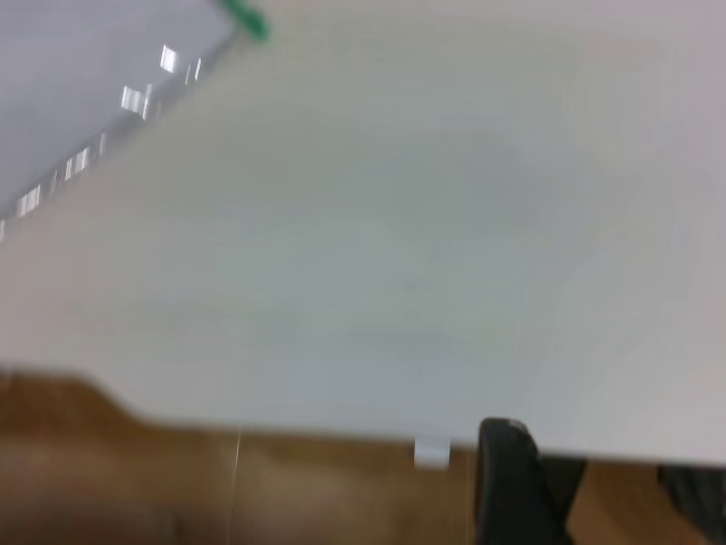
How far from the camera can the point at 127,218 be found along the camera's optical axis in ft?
1.406

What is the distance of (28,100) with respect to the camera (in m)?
0.444

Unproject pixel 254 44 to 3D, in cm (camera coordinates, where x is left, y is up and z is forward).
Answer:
(6.7, 15.4, 45.9)

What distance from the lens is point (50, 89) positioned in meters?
0.447

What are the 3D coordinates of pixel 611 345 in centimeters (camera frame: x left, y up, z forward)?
(-15.4, -4.1, 42.0)

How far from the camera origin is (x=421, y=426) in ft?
1.331

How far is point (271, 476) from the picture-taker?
1.643 feet

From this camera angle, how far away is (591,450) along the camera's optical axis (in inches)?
15.94

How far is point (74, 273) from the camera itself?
1.376ft

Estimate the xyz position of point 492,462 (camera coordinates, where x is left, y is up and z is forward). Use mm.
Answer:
(-21, -28, 107)

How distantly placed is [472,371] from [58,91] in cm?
31.6

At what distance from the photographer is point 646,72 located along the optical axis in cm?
46.4

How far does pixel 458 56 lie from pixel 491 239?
128mm

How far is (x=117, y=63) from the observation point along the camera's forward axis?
0.452 metres

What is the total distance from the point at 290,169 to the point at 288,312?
3.66 inches

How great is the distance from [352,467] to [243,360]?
0.145 metres

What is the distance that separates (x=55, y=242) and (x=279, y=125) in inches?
6.14
